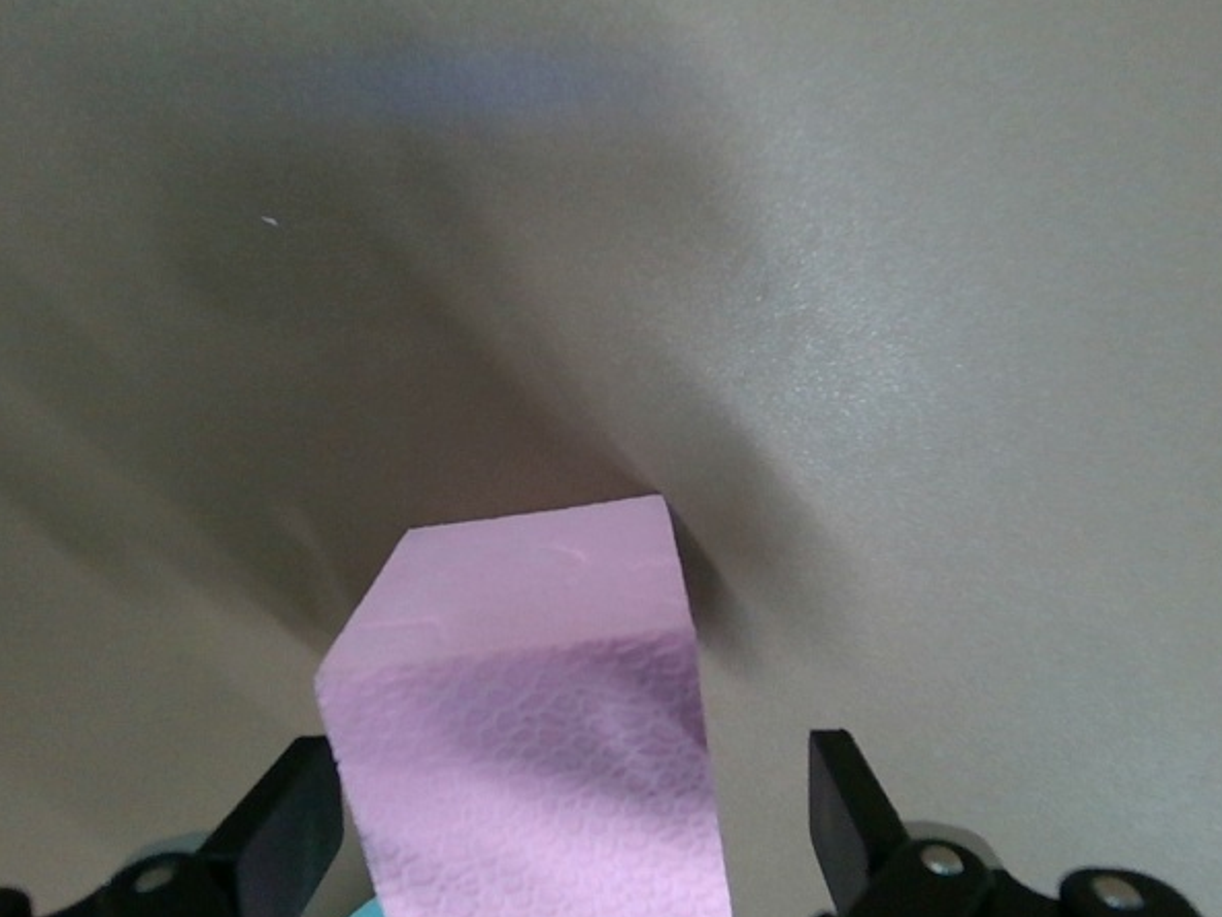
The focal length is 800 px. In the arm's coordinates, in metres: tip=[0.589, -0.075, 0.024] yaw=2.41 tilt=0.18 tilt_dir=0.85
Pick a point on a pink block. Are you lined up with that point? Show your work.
Pink block: at (507, 685)
Spot straight below the gripper: (576, 742)
Error right in the picture ≈ -0.008 m
Error up in the picture ≈ 0.036 m
Picture right, in the arm's axes = (cos(yaw), sin(yaw)) = (cos(2.41), sin(2.41)) = (-0.744, 0.668)
Picture up, in the arm's axes = (-sin(yaw), cos(yaw)) = (-0.668, -0.744)
Move = error right × picture right + error up × picture up = -0.008 × (-0.744, 0.668) + 0.036 × (-0.668, -0.744) = (-0.018, -0.032) m
Target = tip + move = (0.589, -0.075) + (-0.018, -0.032) = (0.571, -0.107) m
Distance to move = √((-0.018)² + (-0.032)²) = 0.037 m
Lined up (within 0.02 m)? 0.037 ≥ 0.02, so no
